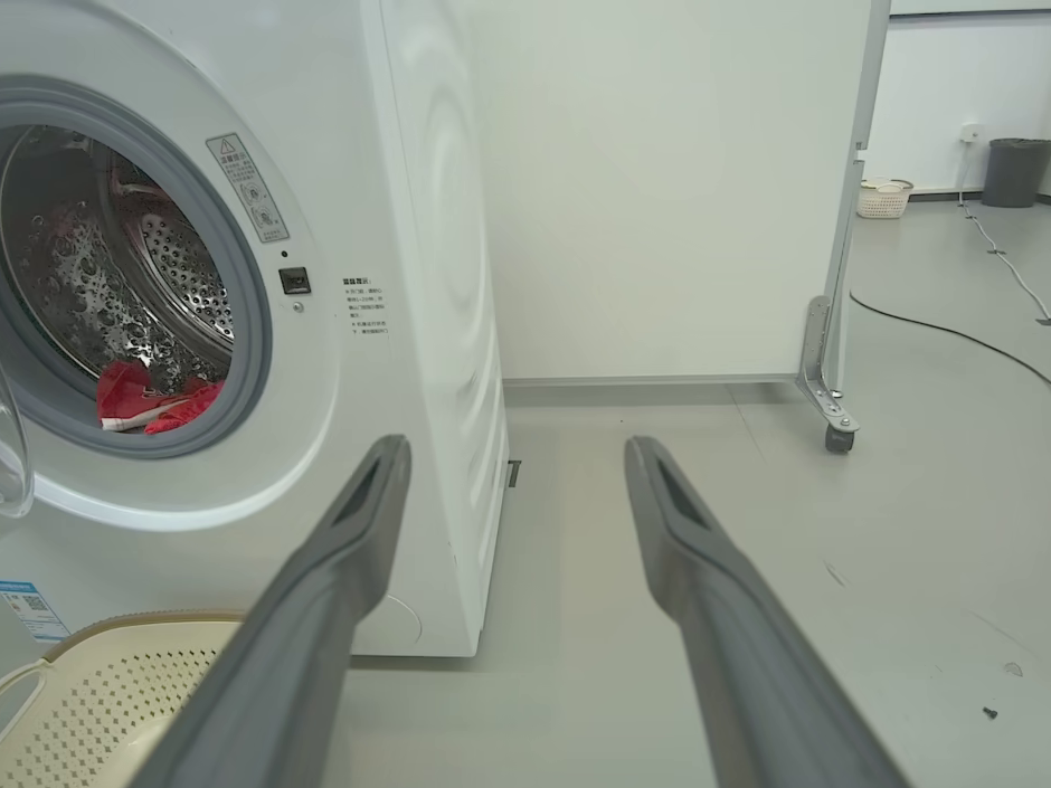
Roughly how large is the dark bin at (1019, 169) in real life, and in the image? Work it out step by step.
Physical size ≈ 25.7 cm
Endpoints: (1013, 207), (1024, 139)
Apparent size = √((1024 - 1013)² + (207 - 139)²) = 69 px
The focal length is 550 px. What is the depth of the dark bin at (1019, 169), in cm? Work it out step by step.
Depth = focal length · physical size / apparent size = 550 · 25.7 / 69 = 204.9 cm
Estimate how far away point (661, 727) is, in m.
0.576
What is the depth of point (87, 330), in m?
0.622
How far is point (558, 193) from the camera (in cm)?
92.3
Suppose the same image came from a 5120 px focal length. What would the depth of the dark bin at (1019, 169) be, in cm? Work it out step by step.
Depth = focal length · physical size / apparent size = 5120 · 25.7 / 69 = 1907.0 cm
